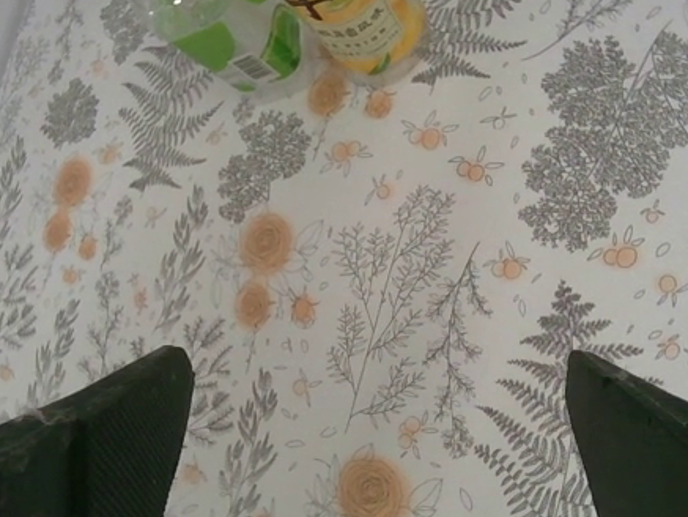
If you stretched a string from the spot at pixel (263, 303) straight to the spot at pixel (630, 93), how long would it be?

They're about 25.3 centimeters apart.

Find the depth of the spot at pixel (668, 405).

I'd say 10.5 centimeters.

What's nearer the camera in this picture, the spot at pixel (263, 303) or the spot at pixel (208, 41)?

The spot at pixel (208, 41), it seems.

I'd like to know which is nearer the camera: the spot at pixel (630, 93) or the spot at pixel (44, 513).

Pretty sure it's the spot at pixel (44, 513).

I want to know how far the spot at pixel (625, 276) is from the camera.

About 31.6 centimeters from the camera.

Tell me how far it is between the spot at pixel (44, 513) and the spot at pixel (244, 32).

~31.7 centimeters

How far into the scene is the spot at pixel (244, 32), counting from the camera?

Depth: 35.5 centimeters.

